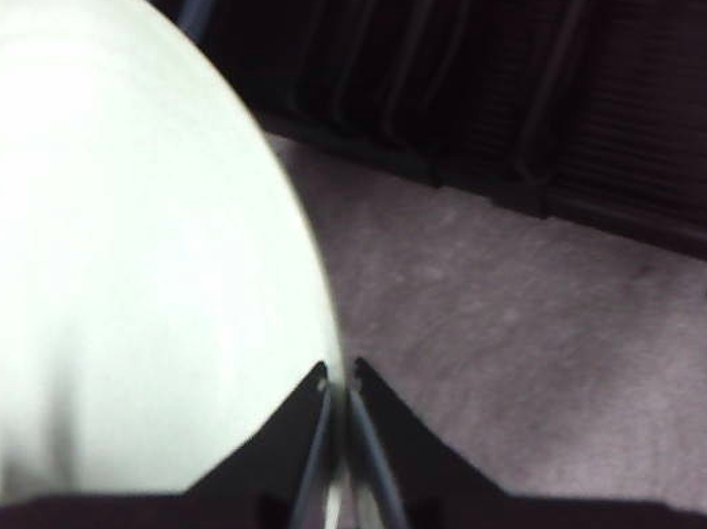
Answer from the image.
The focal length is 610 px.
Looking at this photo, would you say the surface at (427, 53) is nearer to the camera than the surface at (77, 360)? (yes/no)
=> No
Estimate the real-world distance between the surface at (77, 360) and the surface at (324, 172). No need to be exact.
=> Roughly 181 millimetres
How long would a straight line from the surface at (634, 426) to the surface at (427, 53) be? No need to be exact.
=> Roughly 166 millimetres
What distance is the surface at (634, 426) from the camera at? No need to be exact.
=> Roughly 245 millimetres
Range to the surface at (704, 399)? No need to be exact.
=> Roughly 235 millimetres
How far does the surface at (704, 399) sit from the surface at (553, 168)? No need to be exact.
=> Roughly 105 millimetres
